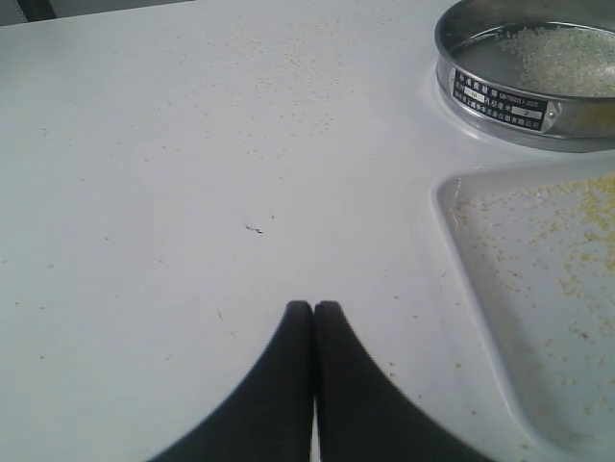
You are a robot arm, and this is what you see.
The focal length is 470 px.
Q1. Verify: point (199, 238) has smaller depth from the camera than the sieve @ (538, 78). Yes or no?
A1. yes

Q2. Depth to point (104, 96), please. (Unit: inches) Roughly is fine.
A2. approximately 19 in

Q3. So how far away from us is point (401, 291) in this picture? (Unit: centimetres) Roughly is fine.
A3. approximately 27 cm

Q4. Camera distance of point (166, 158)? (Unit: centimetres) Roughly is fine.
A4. approximately 39 cm

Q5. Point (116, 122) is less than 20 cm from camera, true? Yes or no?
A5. no

